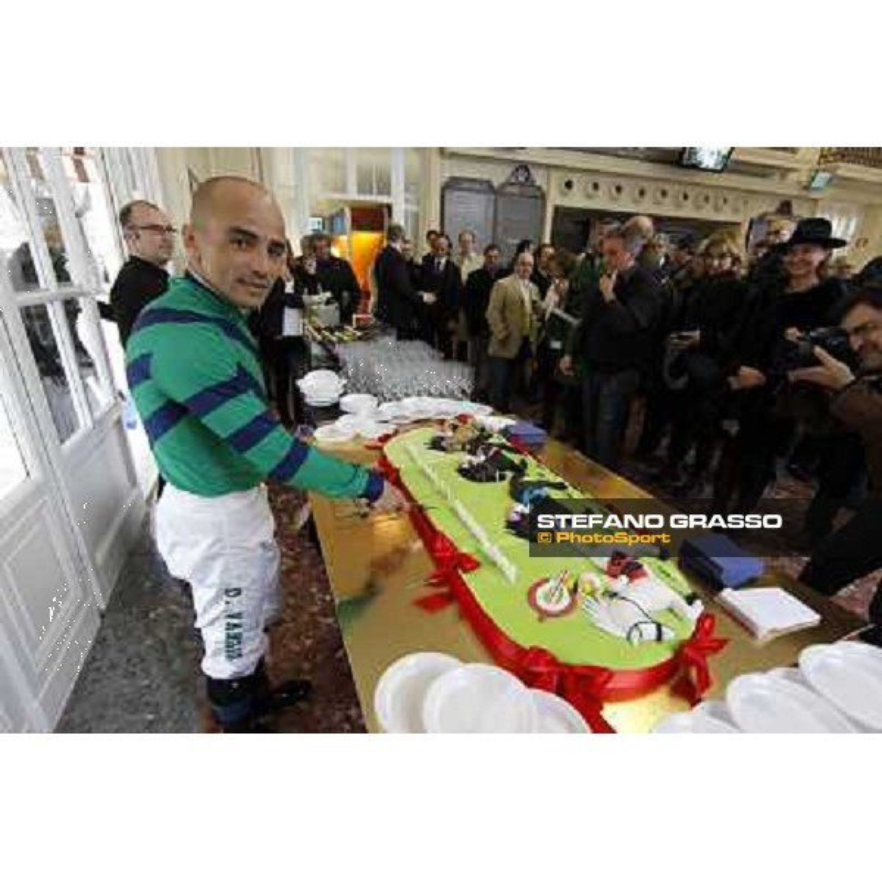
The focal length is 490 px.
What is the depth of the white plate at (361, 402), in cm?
210.0
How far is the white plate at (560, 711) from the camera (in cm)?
76.9
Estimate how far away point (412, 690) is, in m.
0.80
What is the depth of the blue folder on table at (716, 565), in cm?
110.5
